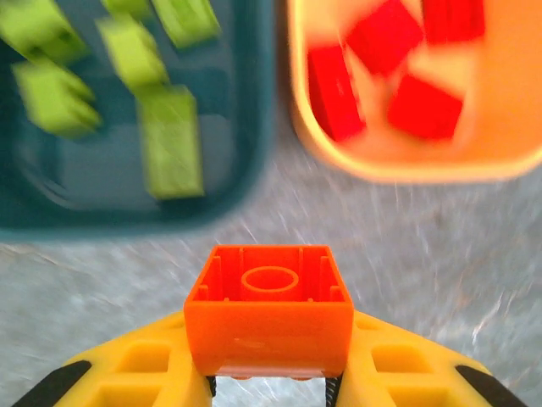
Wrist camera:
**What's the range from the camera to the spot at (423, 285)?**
Approx. 24.9cm

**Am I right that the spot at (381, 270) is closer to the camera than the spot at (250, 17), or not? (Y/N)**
N

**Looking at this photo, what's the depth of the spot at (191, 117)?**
Approx. 21.0cm

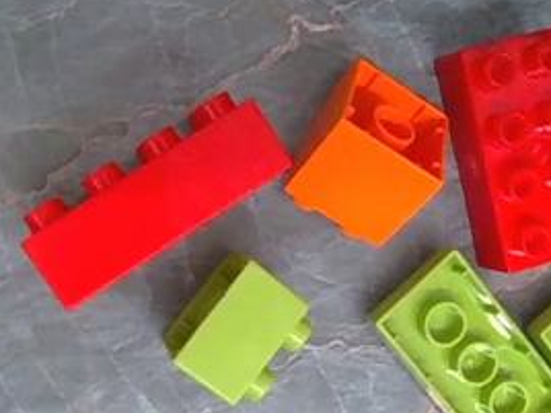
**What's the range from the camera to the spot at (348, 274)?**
Approx. 23.3cm

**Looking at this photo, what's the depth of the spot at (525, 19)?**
Approx. 24.3cm

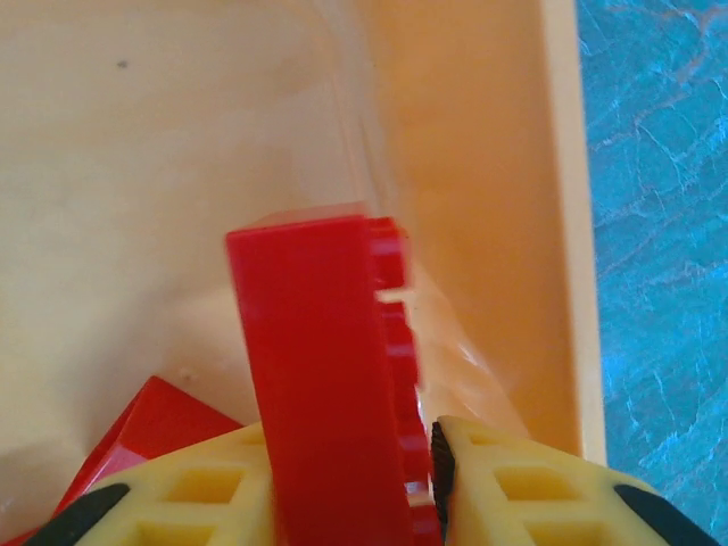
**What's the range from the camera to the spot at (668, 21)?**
Approx. 14.0cm

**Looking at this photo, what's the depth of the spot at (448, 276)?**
Approx. 11.9cm

